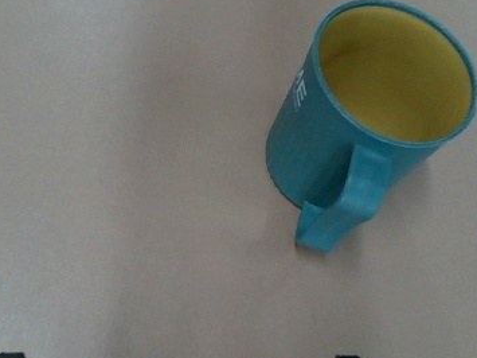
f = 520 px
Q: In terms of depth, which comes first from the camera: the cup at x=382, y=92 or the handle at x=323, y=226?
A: the handle
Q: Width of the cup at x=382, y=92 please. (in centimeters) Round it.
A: 7 centimeters
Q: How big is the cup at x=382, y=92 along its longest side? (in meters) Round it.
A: 0.12 meters
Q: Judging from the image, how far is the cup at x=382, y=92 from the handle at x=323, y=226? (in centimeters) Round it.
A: 9 centimeters
